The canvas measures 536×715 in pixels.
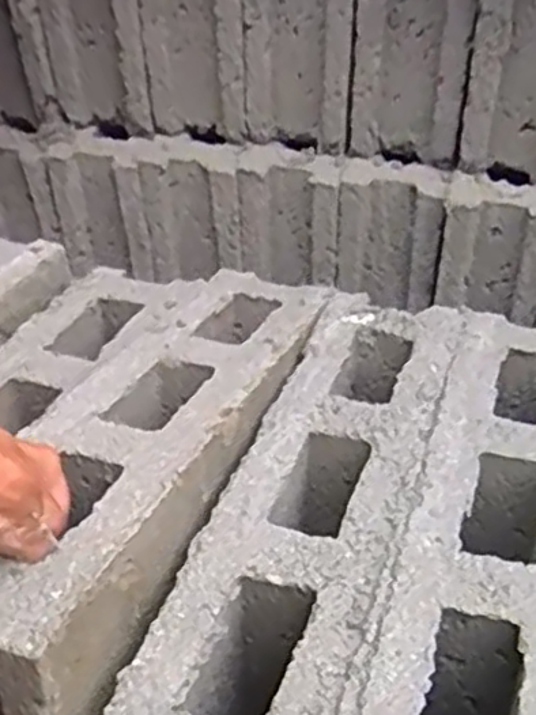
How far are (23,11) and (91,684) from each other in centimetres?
67.7

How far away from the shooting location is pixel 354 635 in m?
0.364

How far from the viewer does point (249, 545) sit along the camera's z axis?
41.2cm

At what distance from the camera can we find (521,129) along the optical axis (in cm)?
76.0

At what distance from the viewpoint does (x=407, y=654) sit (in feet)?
1.144

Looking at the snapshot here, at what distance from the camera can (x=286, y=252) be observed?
86.6 centimetres

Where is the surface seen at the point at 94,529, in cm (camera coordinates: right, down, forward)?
(-7.7, 7.8, 37.1)

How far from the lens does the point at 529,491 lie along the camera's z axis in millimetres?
473

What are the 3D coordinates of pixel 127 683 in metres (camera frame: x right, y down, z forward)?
(-0.060, 0.140, 0.345)

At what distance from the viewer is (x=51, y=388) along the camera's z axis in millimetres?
540

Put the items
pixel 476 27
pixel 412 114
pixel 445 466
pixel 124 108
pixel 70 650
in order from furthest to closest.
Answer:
pixel 124 108 > pixel 412 114 > pixel 476 27 > pixel 445 466 > pixel 70 650

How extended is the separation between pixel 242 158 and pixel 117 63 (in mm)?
152

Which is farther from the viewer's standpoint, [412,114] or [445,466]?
[412,114]

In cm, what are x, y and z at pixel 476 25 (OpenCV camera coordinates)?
(16.5, -25.5, 71.9)

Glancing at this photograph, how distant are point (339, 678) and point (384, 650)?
2.3cm

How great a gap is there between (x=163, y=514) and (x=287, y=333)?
20.4cm

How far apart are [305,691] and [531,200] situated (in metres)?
0.541

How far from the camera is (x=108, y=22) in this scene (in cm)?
83.4

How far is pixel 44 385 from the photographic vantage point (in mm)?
543

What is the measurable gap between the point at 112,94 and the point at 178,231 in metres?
0.143

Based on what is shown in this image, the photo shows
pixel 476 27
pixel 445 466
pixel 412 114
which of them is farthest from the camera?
pixel 412 114

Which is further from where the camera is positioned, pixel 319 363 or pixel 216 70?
pixel 216 70

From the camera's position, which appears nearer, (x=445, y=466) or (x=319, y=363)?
(x=445, y=466)
